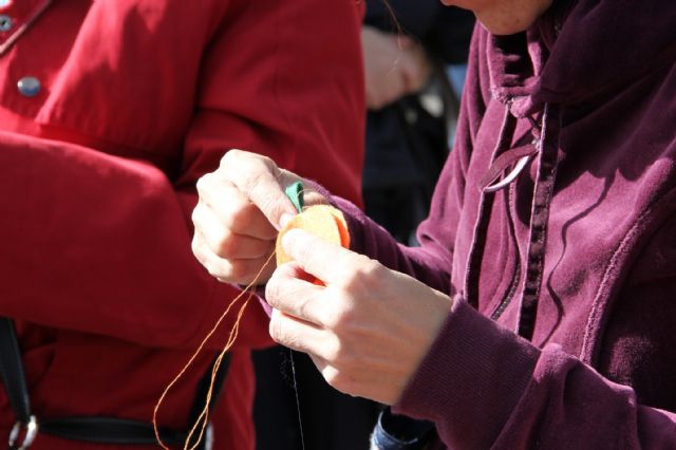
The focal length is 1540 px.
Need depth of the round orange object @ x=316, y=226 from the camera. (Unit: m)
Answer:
1.081
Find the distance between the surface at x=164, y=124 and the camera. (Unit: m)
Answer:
1.401
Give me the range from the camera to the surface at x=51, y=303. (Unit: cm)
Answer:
130.8
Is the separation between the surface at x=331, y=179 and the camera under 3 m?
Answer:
yep
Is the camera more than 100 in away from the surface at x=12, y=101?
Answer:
nope
